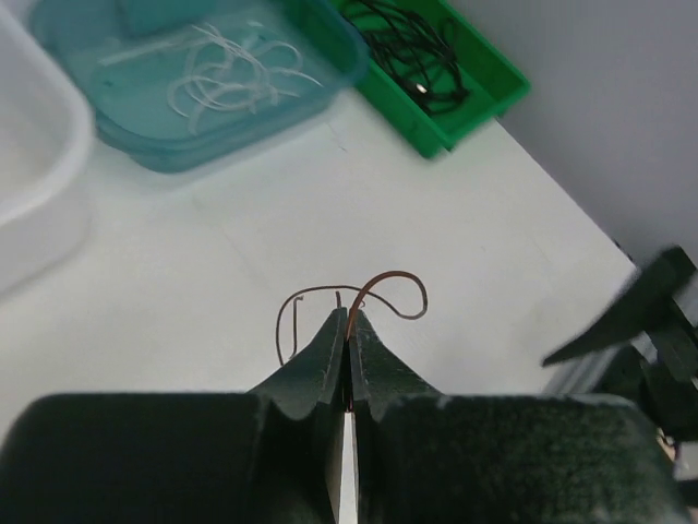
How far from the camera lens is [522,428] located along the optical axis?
32 mm

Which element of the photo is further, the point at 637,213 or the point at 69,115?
the point at 637,213

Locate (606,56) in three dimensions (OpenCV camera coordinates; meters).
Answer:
(0.380, -0.317, 0.630)

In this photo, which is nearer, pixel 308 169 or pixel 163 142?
pixel 163 142

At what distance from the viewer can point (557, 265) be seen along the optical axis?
63.5 cm

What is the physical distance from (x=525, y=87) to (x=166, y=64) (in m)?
0.551

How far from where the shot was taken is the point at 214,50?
602mm

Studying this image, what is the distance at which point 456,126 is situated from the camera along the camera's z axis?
69.3 cm

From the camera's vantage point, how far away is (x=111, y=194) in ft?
1.560

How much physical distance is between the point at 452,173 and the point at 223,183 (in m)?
0.338

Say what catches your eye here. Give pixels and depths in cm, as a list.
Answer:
- smooth white tabletop [491, 284]: 58.2 cm

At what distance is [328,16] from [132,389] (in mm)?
546

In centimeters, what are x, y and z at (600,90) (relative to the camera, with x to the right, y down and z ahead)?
(38.7, -27.8, 65.8)

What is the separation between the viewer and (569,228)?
0.676 meters

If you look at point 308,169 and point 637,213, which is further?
point 637,213

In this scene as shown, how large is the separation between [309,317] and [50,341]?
0.824 ft

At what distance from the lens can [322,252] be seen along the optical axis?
525 millimetres

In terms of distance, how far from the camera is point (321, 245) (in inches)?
20.81
